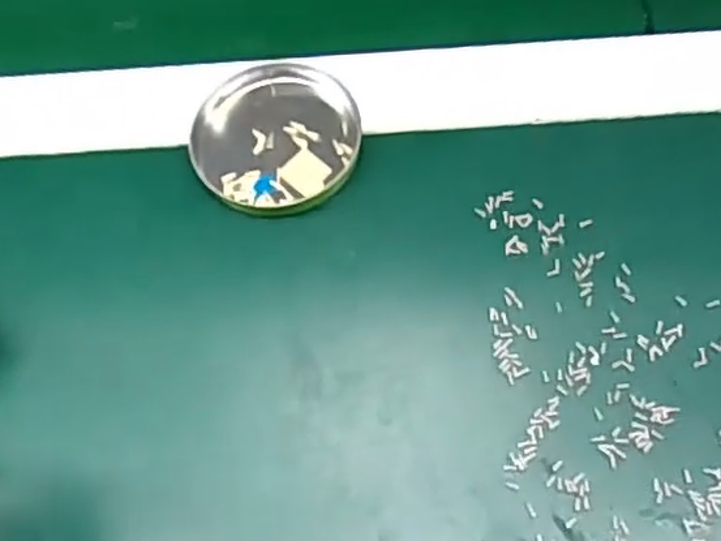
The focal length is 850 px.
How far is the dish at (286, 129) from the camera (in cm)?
34.3
